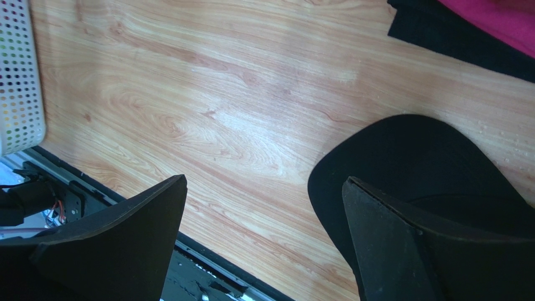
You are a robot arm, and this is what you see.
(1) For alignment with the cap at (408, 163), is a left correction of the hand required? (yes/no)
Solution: No
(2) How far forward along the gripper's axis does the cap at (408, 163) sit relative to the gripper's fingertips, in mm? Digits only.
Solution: 61
